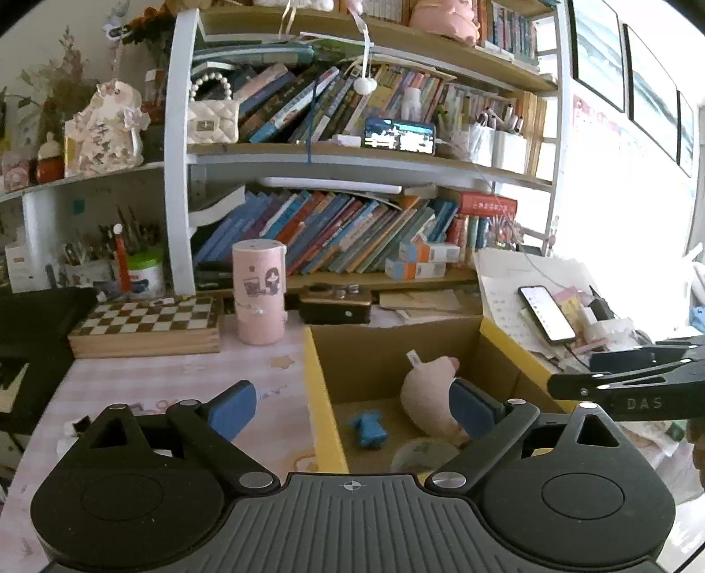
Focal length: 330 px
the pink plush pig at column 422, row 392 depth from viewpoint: 0.36 m
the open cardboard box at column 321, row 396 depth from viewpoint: 0.27 m
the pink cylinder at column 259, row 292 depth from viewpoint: 0.49 m
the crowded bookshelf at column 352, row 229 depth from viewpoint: 0.73 m
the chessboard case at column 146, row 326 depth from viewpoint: 0.46 m
